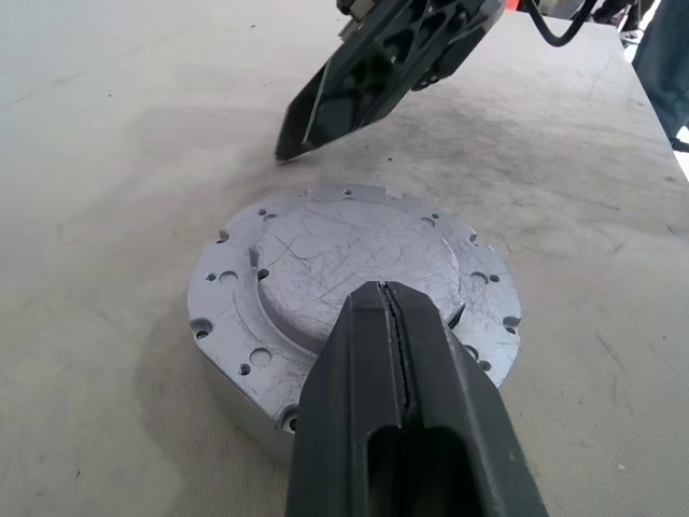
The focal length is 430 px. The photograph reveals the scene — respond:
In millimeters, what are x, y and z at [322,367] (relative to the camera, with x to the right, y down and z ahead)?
(-4, 18, 72)

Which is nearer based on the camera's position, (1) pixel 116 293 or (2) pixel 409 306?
(2) pixel 409 306

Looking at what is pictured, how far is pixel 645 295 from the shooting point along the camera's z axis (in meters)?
0.166

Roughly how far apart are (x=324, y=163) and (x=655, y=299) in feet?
0.500

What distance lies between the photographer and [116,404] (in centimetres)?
11.8

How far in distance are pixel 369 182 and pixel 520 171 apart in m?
0.084

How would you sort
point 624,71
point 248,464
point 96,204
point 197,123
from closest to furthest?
point 248,464 < point 96,204 < point 197,123 < point 624,71

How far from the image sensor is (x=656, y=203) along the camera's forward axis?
215 millimetres

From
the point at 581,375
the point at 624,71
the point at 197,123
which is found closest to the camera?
the point at 581,375

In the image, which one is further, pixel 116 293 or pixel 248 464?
pixel 116 293

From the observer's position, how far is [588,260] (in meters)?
0.179

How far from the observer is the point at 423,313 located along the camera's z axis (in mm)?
79

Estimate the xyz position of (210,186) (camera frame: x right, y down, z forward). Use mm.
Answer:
(-60, -34, 189)

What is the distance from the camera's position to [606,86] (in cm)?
32.5

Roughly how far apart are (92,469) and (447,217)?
0.123 meters

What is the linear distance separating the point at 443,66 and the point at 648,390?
0.559 feet

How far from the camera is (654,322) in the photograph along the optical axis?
6.15 inches

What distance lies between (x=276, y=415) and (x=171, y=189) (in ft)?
0.429

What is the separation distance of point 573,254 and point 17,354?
205 millimetres

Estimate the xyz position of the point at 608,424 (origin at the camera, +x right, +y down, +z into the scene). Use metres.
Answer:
(0.079, 0.049, 0.126)

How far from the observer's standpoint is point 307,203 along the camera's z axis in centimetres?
13.7

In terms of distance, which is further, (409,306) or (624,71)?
(624,71)

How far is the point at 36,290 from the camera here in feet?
0.464
